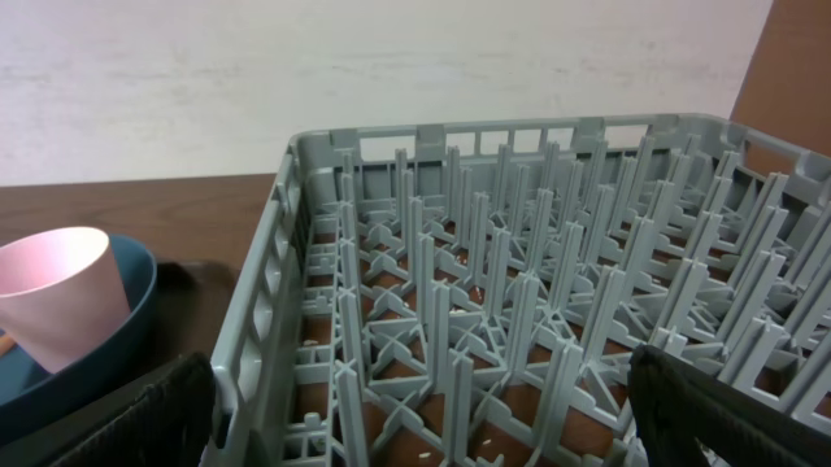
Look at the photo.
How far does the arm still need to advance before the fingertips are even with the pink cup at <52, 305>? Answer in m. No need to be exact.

Something like 0.14 metres.

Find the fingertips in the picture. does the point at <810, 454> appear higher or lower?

In the picture, the point at <810, 454> appears lower than the fingertips.

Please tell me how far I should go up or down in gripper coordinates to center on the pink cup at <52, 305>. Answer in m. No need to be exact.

The gripper should go 0.07 metres down.

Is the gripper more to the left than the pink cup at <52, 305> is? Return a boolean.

False

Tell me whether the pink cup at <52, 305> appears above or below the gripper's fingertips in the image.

In the image, the pink cup at <52, 305> is above the gripper's fingertips.

